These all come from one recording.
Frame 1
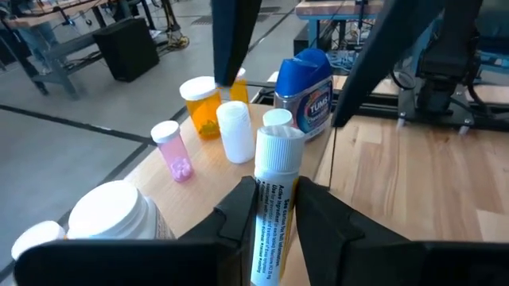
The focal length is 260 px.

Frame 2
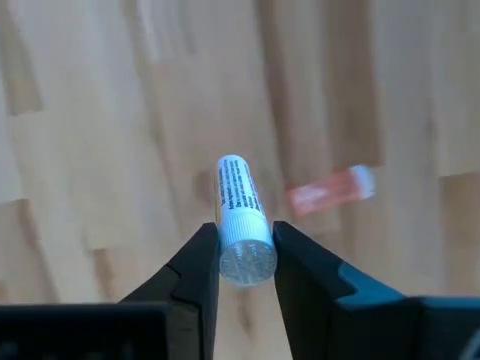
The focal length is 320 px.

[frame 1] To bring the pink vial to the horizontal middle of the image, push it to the right.
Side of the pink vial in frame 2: right.
